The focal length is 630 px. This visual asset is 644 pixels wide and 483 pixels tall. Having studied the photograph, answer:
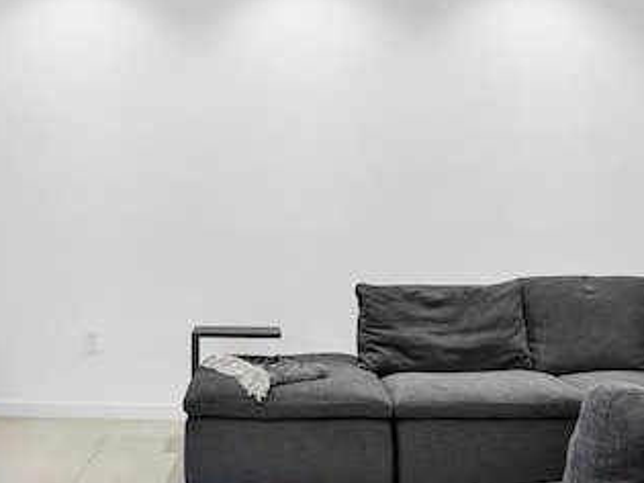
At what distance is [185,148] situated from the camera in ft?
12.8

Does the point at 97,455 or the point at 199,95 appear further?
the point at 199,95

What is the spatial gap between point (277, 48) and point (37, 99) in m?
1.54

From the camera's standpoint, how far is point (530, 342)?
11.9 ft

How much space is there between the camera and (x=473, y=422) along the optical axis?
2.98 metres

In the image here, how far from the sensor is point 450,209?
4.13 m

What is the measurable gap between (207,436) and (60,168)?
2015mm

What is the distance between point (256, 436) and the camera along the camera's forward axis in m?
2.83

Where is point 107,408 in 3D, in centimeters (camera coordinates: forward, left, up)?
(382, 135, -104)

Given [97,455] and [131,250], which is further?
[131,250]

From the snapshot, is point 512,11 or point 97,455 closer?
point 97,455

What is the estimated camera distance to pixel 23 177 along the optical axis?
378cm

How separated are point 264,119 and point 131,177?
91cm

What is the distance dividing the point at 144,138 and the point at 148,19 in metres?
0.75

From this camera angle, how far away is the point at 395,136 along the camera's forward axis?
13.4 ft

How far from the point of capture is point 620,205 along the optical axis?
426 centimetres

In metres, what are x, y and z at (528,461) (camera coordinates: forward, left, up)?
(2.99, -0.90, -0.98)

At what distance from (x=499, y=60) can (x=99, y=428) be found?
132 inches

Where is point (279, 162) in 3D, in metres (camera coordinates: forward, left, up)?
(3.98, 0.29, 0.50)

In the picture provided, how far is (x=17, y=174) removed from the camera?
12.4 feet

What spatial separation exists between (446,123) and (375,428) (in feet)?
6.74
